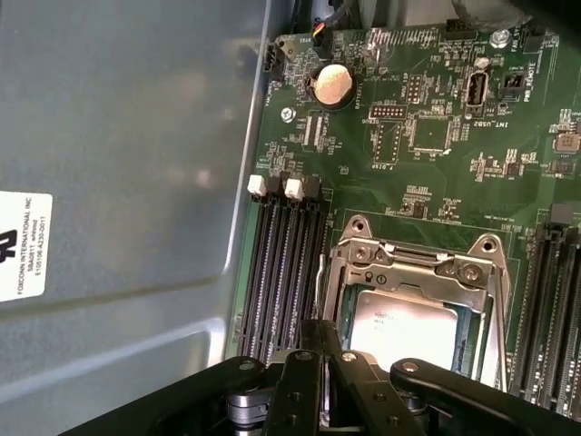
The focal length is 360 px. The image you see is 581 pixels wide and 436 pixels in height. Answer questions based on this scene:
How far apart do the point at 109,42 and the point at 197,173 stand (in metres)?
0.061

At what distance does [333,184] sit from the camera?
176 millimetres

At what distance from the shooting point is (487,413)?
0.272 feet

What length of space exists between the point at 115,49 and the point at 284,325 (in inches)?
5.45

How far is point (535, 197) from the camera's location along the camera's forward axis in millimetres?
142

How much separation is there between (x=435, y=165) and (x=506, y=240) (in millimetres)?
42

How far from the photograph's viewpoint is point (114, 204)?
123mm

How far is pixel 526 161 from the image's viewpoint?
5.65 inches

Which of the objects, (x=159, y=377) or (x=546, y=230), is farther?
(x=159, y=377)

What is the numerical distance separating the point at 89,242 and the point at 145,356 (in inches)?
2.36

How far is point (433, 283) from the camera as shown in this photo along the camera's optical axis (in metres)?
0.149

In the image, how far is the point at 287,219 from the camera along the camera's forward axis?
0.182 meters

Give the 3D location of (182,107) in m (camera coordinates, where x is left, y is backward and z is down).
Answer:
(0.044, -0.146, -0.047)

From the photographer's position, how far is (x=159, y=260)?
146 mm

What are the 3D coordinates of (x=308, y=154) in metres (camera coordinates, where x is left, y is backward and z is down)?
(-0.009, -0.182, -0.034)

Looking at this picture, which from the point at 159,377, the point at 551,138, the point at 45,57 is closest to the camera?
the point at 45,57

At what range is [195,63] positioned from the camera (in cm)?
14.9

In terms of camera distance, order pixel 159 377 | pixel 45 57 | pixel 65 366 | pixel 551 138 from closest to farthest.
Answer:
pixel 45 57, pixel 65 366, pixel 551 138, pixel 159 377

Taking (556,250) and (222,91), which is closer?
(556,250)

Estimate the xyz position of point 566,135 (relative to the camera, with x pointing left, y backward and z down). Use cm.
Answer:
(-10.6, -13.6, -3.3)

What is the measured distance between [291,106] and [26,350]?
150 mm

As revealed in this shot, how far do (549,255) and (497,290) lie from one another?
0.023m
